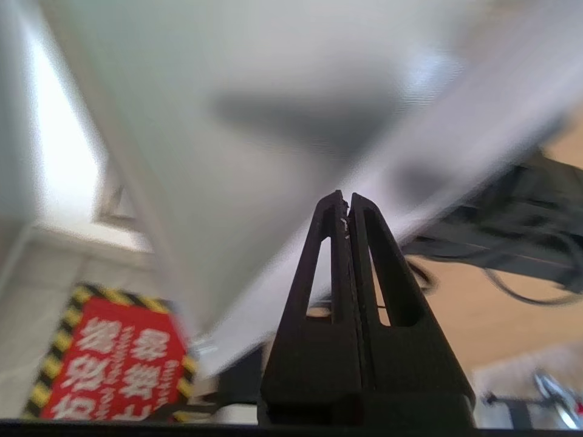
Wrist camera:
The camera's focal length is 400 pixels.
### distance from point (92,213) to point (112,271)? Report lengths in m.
roughly 0.330 meters

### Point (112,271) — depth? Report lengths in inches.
roughly 59.6 inches

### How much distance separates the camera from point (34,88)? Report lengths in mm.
roughly 778 millimeters

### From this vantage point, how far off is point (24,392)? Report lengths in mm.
roughly 1189 millimeters

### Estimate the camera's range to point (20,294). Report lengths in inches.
roughly 52.0 inches

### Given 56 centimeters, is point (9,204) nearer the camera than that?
nope

